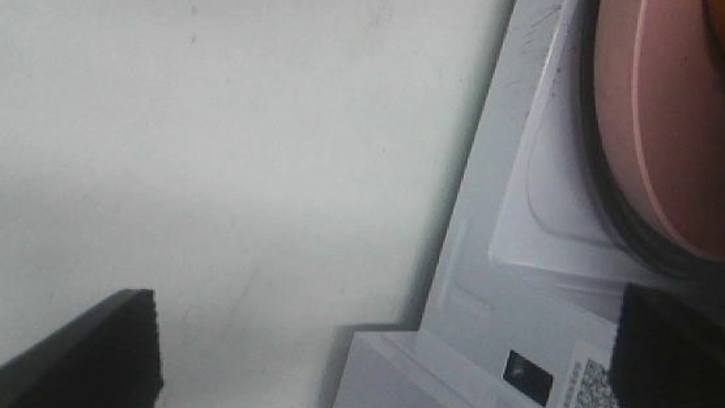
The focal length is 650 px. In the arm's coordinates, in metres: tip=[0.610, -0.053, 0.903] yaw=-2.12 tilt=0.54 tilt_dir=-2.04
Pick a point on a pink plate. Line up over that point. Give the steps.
Pink plate: at (707, 165)
Going straight down, the gripper lands at: (172, 140)
Offset right in the picture ≈ 0.236 m
Offset up in the picture ≈ -0.029 m
Picture right, in the arm's axes = (cos(yaw), sin(yaw)) = (cos(-2.12), sin(-2.12)) = (-0.522, -0.853)
Picture up, in the arm's axes = (-sin(yaw), cos(yaw)) = (0.853, -0.522)
Move = offset right × picture right + offset up × picture up = 0.236 × (-0.522, -0.853) + (-0.029) × (0.853, -0.522) = (-0.148, -0.186) m
Goal = tip + move = (0.610, -0.053) + (-0.148, -0.186) = (0.462, -0.239) m
Distance to move = √((-0.148)² + (-0.186)²) = 0.238 m
Already lined up (within 0.02 m)? 0.238 ≥ 0.02, so no
